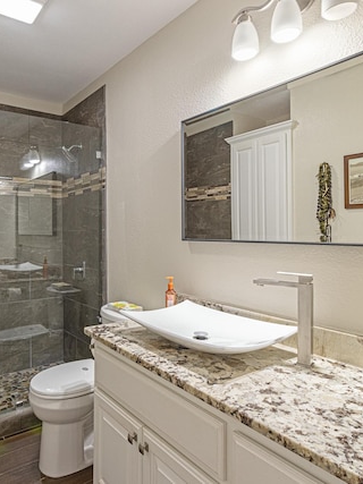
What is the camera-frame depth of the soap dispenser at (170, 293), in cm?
194.2
